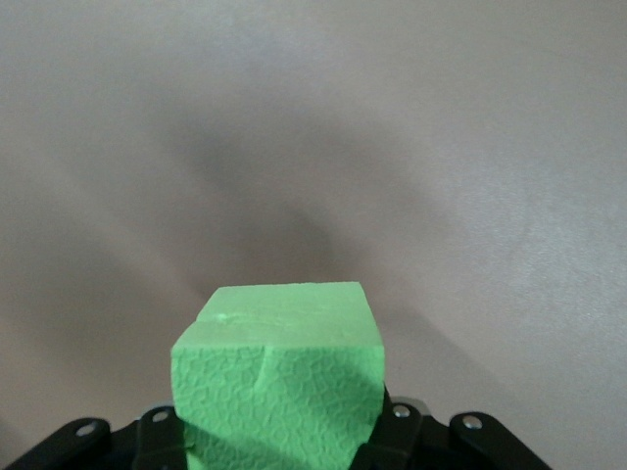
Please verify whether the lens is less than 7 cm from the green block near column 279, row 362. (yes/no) No.
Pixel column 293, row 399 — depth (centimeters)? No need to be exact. 11 cm.
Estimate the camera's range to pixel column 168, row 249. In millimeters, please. 251 mm.
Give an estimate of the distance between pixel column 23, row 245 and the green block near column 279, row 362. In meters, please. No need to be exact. 0.27 m.
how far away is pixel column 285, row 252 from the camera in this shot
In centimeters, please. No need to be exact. 23 cm.
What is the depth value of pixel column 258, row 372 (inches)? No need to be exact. 4 in.
